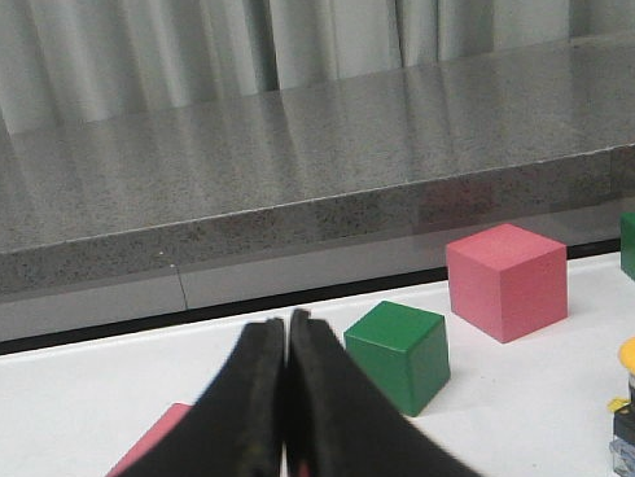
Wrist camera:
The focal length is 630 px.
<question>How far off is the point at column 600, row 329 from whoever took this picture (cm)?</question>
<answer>47.5cm or so.</answer>
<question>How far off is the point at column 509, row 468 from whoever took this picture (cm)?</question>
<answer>36.9cm or so.</answer>
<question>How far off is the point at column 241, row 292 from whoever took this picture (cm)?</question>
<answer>57.9cm or so.</answer>
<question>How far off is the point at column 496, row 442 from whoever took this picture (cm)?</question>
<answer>38.8cm or so.</answer>
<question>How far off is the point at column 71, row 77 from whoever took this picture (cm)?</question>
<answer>111.0cm or so.</answer>
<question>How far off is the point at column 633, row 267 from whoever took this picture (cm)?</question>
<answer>52.6cm or so.</answer>
